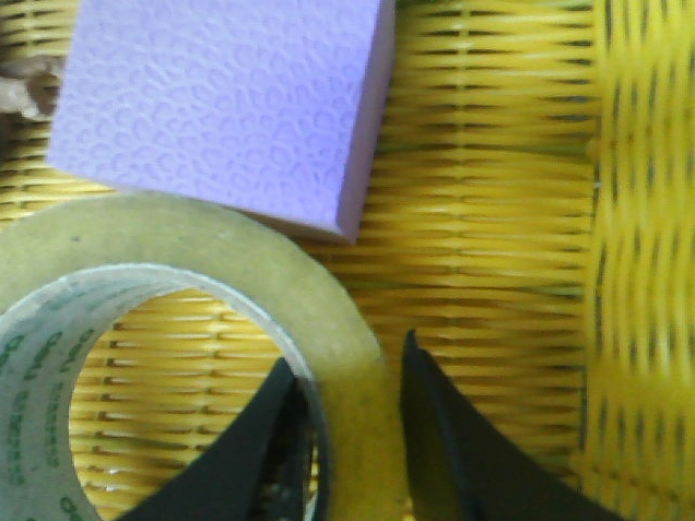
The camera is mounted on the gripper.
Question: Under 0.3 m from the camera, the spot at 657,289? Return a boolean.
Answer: true

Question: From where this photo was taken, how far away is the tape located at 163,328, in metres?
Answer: 0.173 m

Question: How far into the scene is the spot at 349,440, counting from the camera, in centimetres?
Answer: 9.7 cm

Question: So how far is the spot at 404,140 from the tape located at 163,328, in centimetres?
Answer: 9.7 cm

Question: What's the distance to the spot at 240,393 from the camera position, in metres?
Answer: 0.169 m

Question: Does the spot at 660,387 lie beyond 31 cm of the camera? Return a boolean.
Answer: false

